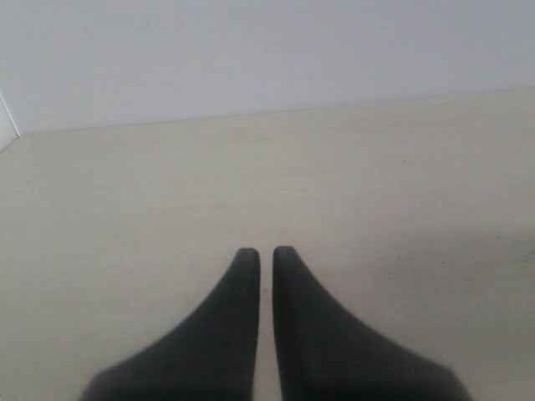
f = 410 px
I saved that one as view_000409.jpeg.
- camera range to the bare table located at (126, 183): 538 millimetres.
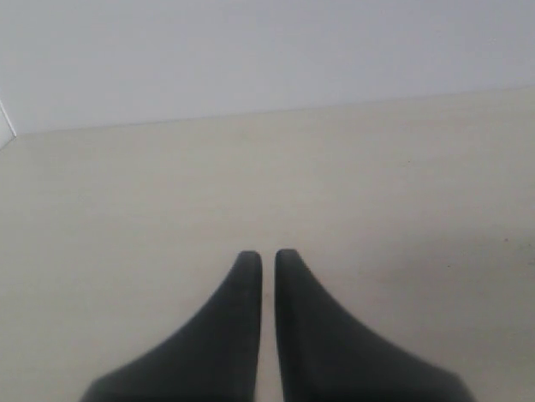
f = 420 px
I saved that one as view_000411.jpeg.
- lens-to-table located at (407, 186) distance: 469 millimetres.
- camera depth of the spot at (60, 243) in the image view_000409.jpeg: 443 millimetres.
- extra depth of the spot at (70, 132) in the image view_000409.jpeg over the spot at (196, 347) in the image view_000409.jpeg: 637 millimetres.
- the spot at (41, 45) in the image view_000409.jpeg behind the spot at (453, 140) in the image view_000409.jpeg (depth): 84 millimetres.
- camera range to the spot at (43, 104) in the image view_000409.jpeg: 685 millimetres.
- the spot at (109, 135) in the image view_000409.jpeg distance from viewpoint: 679 millimetres.
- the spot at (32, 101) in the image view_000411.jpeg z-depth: 677 millimetres.
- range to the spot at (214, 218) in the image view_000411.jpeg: 457 millimetres.
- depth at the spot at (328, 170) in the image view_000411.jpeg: 514 millimetres.
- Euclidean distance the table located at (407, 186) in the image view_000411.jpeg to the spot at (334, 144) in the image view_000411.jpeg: 133 millimetres.
